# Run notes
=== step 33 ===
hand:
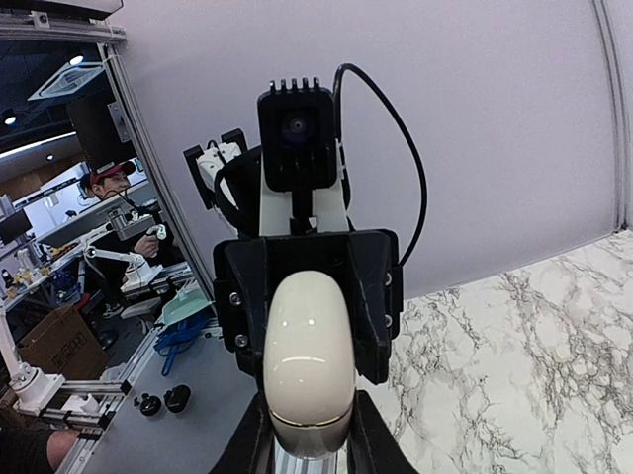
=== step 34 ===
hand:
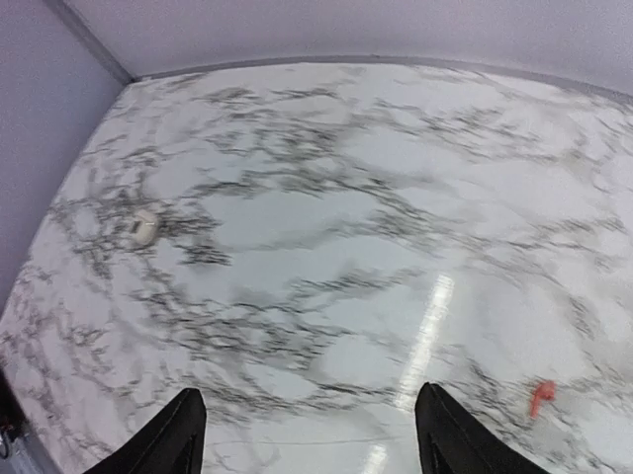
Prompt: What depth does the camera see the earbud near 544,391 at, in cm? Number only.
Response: 20.2

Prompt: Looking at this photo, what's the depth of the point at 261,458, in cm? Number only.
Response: 25.6

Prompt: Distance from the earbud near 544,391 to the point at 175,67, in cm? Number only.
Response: 81.3

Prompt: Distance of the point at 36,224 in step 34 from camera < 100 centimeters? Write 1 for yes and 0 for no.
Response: 1

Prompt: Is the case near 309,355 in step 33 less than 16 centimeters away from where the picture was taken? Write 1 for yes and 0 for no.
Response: 1

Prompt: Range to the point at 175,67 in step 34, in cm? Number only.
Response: 64.7

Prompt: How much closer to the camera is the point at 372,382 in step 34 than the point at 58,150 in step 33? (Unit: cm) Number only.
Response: 348.6

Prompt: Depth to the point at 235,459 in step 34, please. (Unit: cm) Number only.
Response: 26.3

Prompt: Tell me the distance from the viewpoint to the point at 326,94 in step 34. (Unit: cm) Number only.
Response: 42.5

